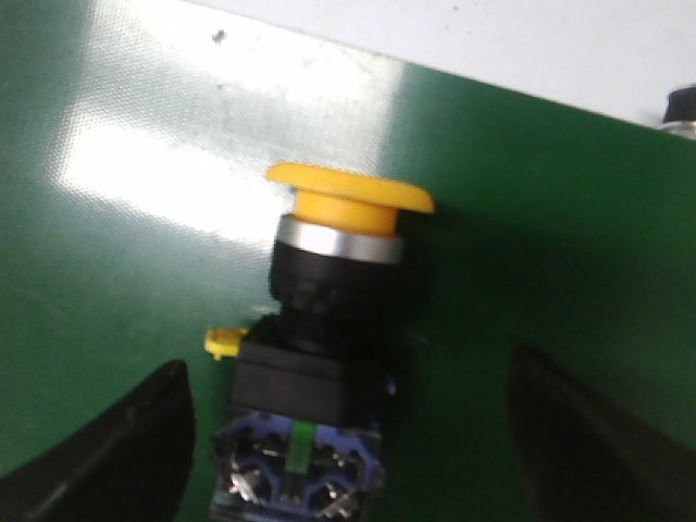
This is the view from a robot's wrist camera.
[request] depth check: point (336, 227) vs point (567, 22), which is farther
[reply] Point (567, 22) is more distant.
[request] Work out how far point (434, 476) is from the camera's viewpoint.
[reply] It's about 14.1 cm away.
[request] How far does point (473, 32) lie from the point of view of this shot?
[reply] About 21.0 cm from the camera.
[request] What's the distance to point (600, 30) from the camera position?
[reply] Roughly 20.9 cm from the viewpoint.
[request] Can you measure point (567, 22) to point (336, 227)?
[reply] Roughly 15.5 cm in a straight line.
